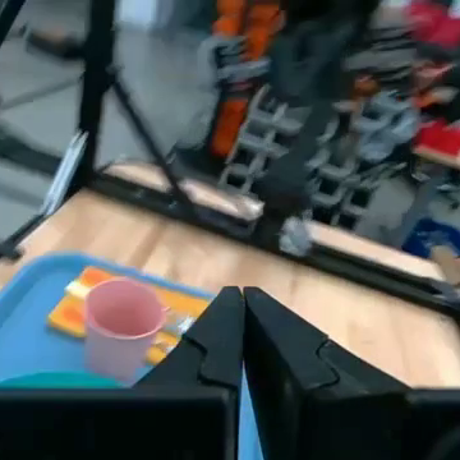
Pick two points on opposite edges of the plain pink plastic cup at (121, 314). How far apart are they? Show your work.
True size: about 9.6 cm
Endpoints: (94, 370), (138, 283)
Size in pixels = sqrt((138 - 94)^2 + (370 - 283)^2) = 97 px
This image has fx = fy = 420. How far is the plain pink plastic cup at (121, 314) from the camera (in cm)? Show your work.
Depth = focal length * true size / size in pixels = 420 * 9.6 / 97 = 41.6 cm
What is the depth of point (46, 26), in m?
3.778
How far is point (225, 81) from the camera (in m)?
0.413
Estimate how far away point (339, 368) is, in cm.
6.2
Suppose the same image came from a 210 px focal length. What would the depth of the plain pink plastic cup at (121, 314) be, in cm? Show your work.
Depth = focal length * true size / size in pixels = 210 * 9.6 / 97 = 20.8 cm
